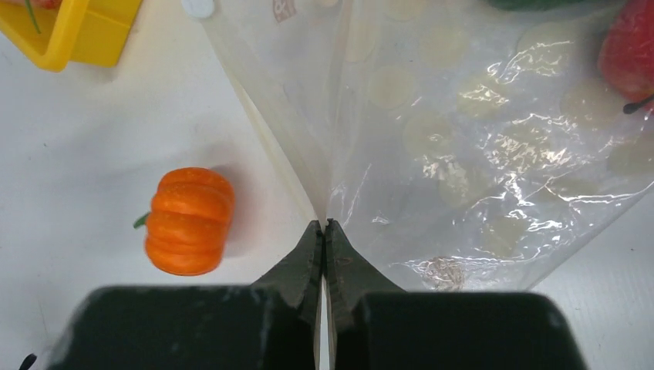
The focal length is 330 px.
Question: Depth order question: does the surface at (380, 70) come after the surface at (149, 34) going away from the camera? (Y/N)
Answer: N

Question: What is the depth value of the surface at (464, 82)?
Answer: 204 millimeters

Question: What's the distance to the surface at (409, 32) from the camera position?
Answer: 216 millimeters

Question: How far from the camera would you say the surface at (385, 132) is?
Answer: 227 millimeters

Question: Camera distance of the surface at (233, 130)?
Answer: 285 millimeters

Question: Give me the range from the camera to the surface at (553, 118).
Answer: 192 millimeters

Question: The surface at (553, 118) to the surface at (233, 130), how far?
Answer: 230 millimeters

